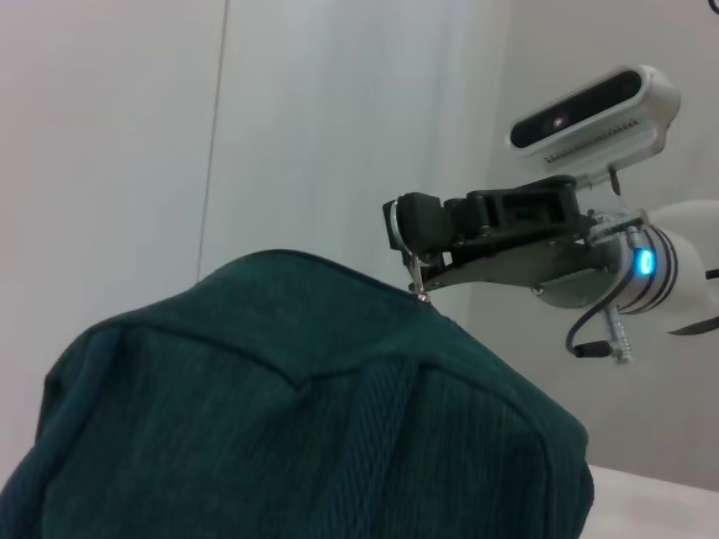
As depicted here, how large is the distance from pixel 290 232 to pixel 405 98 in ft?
1.169

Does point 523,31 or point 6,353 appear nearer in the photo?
point 6,353

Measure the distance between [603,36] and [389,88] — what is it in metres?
0.767

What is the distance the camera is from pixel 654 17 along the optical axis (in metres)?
1.537

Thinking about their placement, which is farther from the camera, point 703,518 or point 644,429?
point 644,429

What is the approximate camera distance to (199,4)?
0.600m

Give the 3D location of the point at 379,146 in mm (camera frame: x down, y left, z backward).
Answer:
(-165, -26, -1003)

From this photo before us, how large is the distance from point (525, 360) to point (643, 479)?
86.2cm

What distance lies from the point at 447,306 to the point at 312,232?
66.3 cm

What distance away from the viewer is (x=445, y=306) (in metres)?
1.472

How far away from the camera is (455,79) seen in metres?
1.283

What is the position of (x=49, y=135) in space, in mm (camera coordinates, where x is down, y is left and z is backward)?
(-86, 197, -481)

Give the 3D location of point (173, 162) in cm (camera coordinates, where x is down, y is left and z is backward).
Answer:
(-8.6, 14.9, -60.1)

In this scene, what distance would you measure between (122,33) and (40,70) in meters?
0.081

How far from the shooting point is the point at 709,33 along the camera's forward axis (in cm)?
151.3

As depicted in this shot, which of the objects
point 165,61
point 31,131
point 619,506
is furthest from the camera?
point 619,506

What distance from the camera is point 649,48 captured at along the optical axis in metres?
1.543

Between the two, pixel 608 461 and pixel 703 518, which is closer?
pixel 703 518

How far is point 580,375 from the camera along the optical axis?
1.625 metres

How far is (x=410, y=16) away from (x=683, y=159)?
78.8 cm

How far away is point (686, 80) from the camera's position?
1.530 m

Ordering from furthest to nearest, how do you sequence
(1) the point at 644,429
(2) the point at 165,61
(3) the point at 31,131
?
(1) the point at 644,429 → (2) the point at 165,61 → (3) the point at 31,131

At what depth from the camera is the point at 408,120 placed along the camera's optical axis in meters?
1.091
